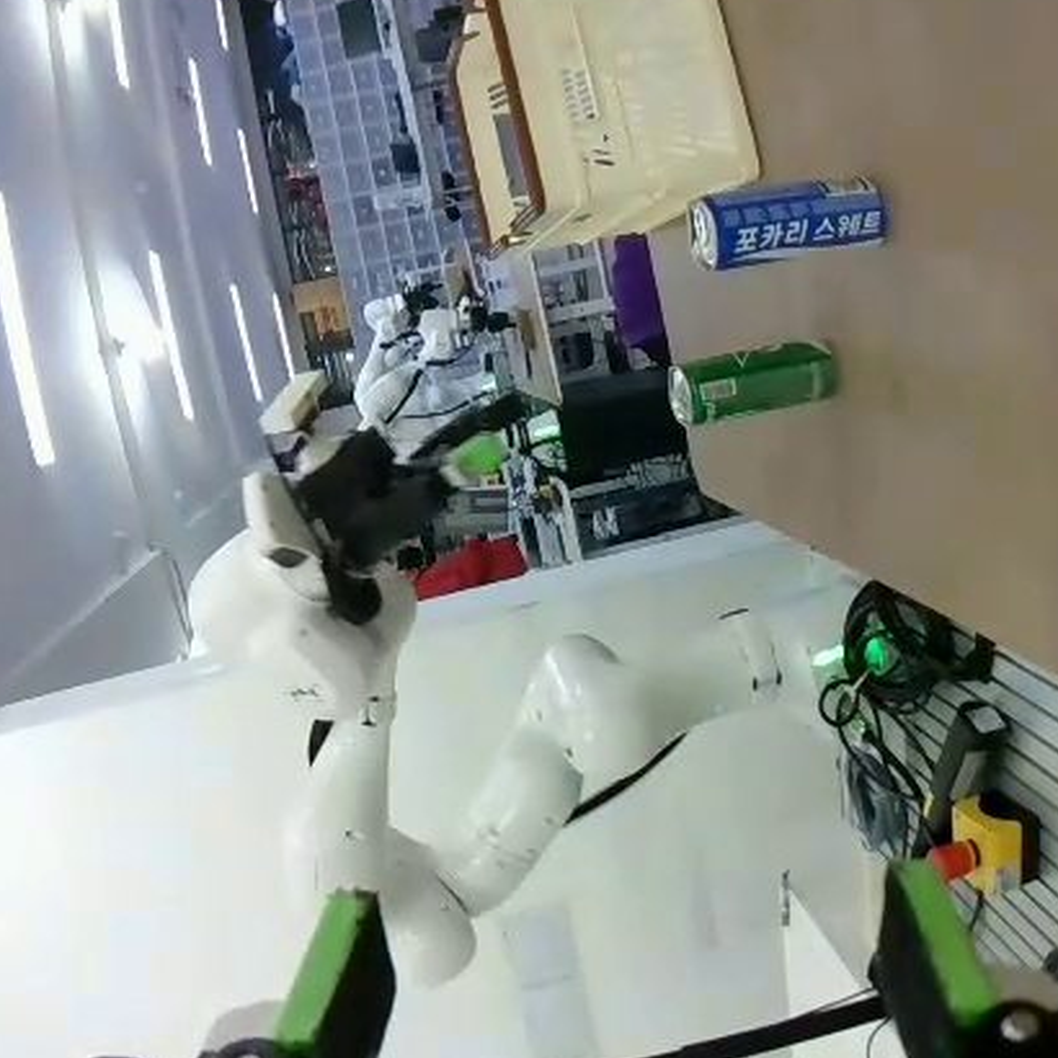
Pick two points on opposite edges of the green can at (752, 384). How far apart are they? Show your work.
True size: about 5.0 cm
Opposite edges: (746, 352), (758, 412)
Size in pixels = sqrt((758 - 746)^2 + (412 - 352)^2) = 61 px
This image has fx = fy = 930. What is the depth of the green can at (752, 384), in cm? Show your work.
Depth = focal length * true size / size in pixels = 930 * 5.0 / 61 = 76.2 cm
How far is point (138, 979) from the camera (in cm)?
210.3
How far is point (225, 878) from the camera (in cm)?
206.6
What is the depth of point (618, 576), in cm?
210.7
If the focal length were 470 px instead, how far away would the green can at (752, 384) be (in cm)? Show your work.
Depth = focal length * true size / size in pixels = 470 * 5.0 / 61 = 38.5 cm
